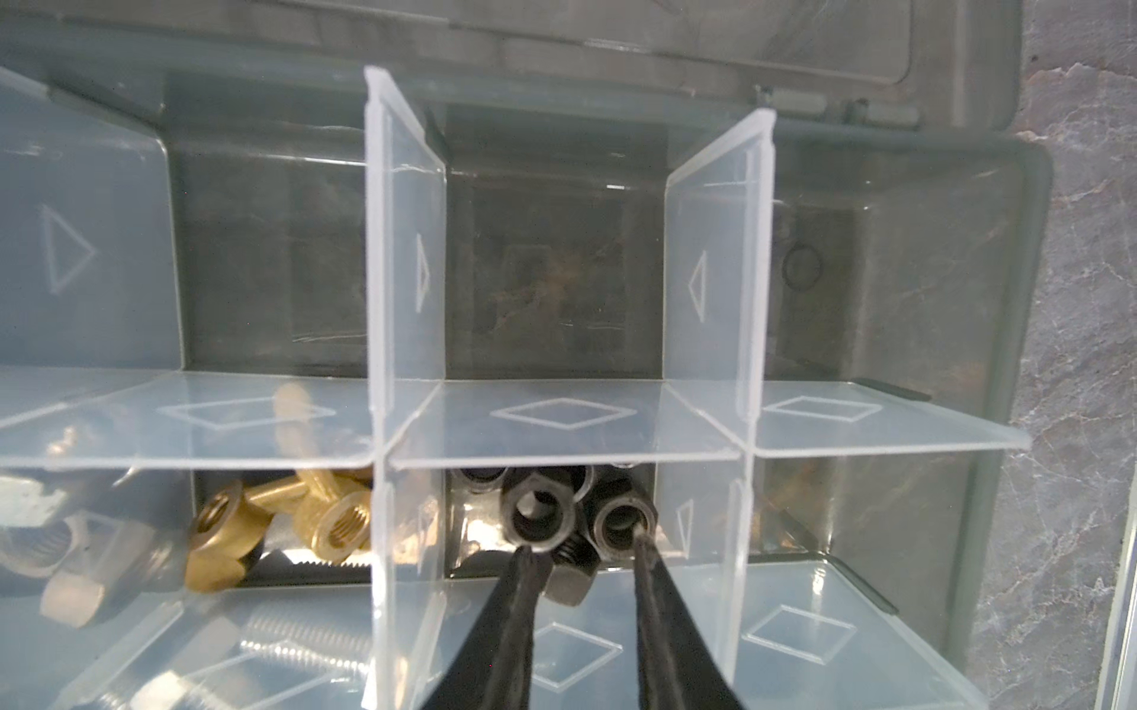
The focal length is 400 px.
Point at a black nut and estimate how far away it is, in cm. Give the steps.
Pixel: (539, 513)
Edges: (500, 510), (574, 508)
Span in the image = √((574 − 500)² + (510 − 508)²) = 74 px
Physical span ≈ 2.2 cm
Distance from the camera = focal length × physical span ÷ span in the image = 400 × 2.2 ÷ 74 = 11.9 cm
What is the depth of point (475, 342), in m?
0.127
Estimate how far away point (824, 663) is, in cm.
11.2
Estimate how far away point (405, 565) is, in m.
0.090
